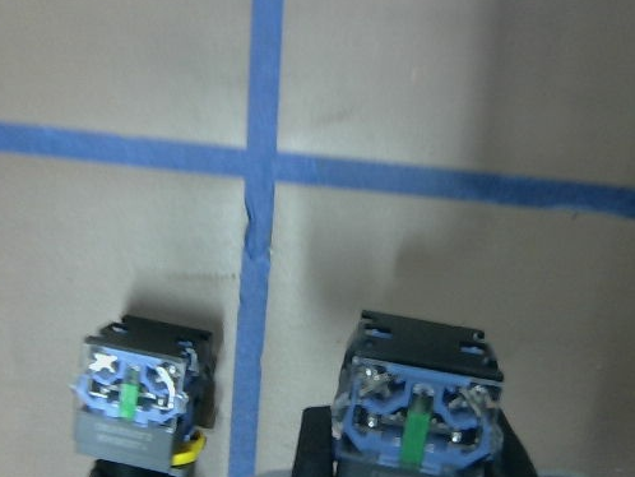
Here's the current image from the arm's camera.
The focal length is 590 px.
I'm trying to tell which is farther from the camera, the point at (x=233, y=450) or the point at (x=246, y=64).
The point at (x=233, y=450).
What's the z-distance of the point at (x=519, y=254) from the camera?
19.5 cm.
Given 47 cm, is the point at (x=35, y=50) nearer the camera than that? True or false?
True.
Tell me the distance from the camera to the point at (x=240, y=55).
19.2 cm.
